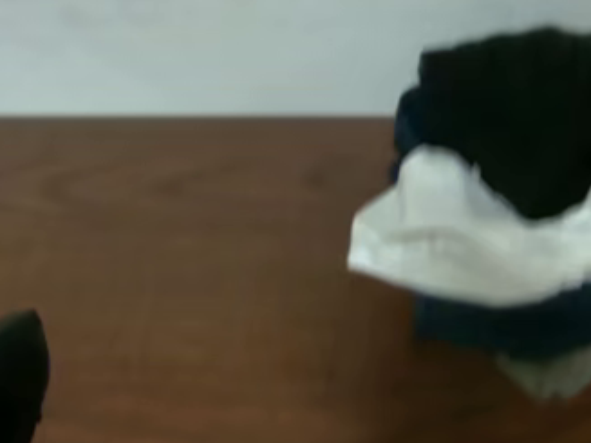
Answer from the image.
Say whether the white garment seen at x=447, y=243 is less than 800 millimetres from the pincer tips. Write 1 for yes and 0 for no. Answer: 1
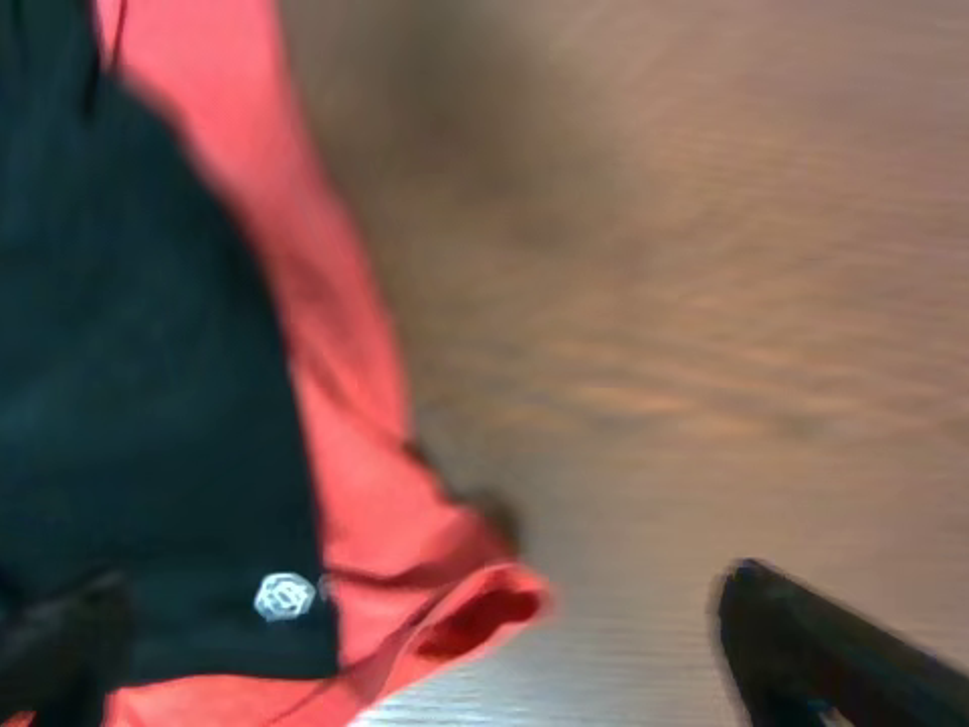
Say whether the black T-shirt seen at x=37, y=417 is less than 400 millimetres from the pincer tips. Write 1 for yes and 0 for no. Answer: 1
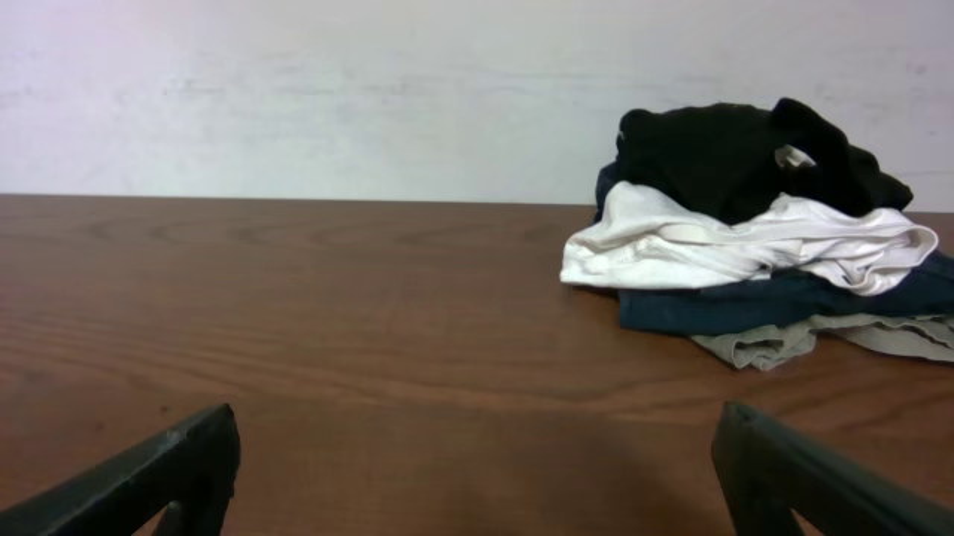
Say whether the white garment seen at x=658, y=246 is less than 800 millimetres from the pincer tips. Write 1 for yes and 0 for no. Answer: 1
